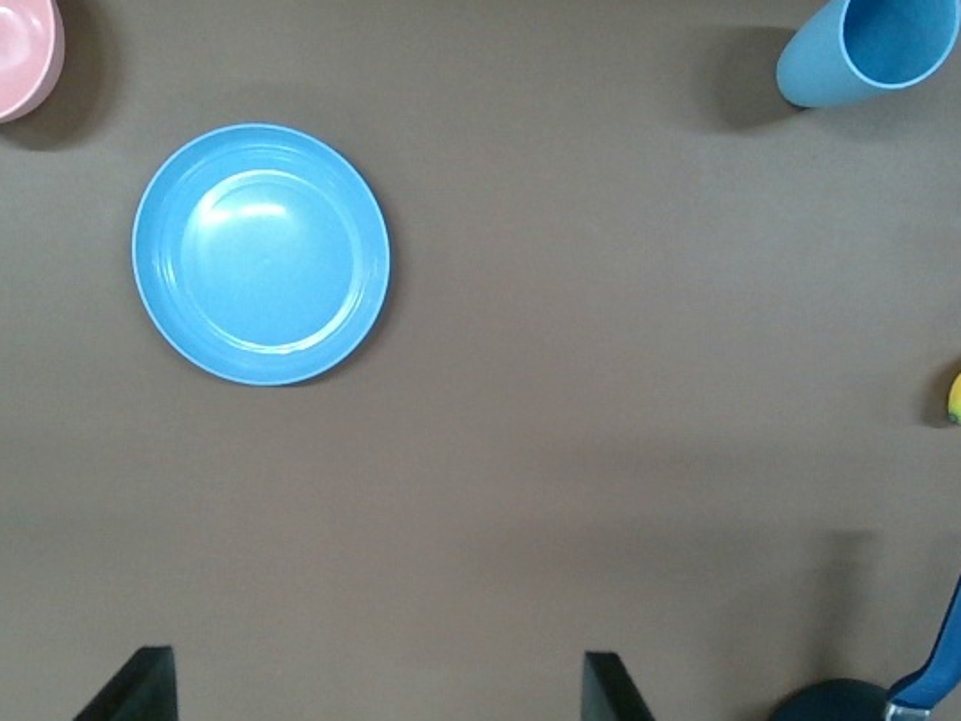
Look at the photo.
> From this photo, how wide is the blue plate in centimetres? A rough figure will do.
20
